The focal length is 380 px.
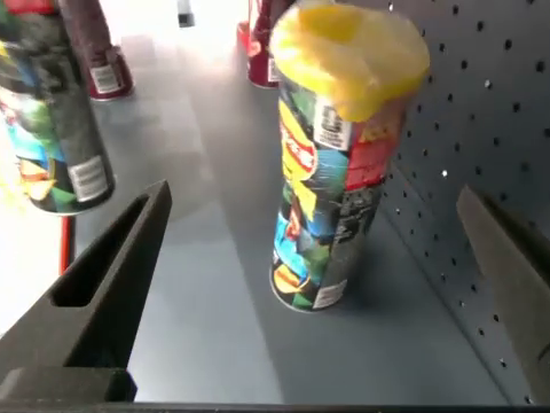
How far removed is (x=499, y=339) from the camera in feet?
0.90

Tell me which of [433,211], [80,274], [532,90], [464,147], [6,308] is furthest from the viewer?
[6,308]

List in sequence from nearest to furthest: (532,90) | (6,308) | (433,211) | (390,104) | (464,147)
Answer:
(390,104), (532,90), (464,147), (433,211), (6,308)

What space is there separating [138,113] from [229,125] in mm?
121

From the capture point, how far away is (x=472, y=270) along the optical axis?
0.932 ft

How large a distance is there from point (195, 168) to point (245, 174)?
0.06 metres

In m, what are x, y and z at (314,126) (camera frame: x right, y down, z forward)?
(0.018, -0.036, 0.168)

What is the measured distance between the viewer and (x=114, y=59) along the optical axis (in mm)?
464

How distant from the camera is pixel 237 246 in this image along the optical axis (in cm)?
35.6

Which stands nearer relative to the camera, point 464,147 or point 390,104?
point 390,104

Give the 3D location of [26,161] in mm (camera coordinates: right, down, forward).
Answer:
(-177, -32, 274)

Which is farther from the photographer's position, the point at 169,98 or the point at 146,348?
the point at 169,98

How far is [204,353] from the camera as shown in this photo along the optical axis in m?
0.29

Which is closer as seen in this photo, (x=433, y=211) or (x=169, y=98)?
(x=433, y=211)

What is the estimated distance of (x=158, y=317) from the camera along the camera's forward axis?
0.31m

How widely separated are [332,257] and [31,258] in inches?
16.70

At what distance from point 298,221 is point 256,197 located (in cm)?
17.1

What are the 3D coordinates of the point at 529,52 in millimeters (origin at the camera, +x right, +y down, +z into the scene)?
(146, -88, 207)

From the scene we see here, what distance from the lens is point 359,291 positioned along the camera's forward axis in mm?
327

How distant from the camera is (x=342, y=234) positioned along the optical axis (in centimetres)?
22.5

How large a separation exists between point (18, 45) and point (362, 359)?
0.31 metres

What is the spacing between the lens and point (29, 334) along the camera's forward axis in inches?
2.78

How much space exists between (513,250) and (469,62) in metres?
0.21
